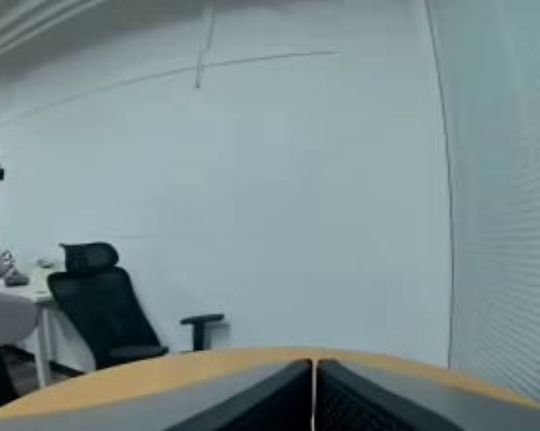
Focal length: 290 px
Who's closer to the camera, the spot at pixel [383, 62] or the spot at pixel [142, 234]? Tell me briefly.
the spot at pixel [383, 62]
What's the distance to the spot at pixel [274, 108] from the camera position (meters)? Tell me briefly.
Looks like 1.60 m.
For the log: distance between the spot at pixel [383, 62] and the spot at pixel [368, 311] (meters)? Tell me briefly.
~1.39 m
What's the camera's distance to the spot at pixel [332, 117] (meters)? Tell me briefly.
Somewhere near 1.50 m.
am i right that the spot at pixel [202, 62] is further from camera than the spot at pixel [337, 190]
yes
